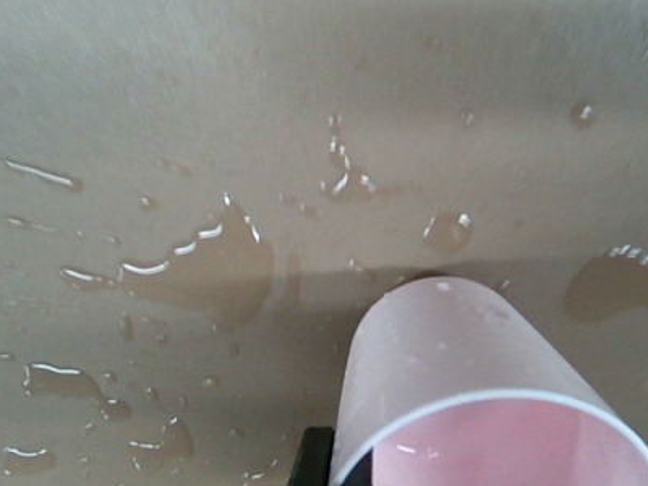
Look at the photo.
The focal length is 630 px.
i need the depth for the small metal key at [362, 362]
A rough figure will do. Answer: No small metal key in view, so I can't say.
